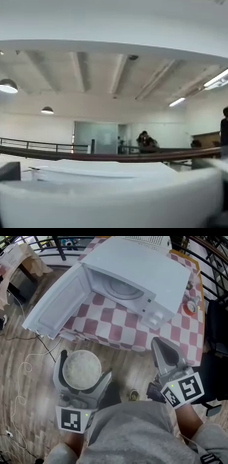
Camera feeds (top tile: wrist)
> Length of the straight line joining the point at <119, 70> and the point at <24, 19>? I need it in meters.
My estimate is 3.629 m.
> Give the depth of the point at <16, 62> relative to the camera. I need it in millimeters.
The depth is 4225 mm.
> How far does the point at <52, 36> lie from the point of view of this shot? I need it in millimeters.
Around 1397 mm.
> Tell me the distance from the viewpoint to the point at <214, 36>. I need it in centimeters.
169.7 cm or so.
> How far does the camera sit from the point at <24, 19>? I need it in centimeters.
That's 139.7 cm.
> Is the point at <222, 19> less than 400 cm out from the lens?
yes
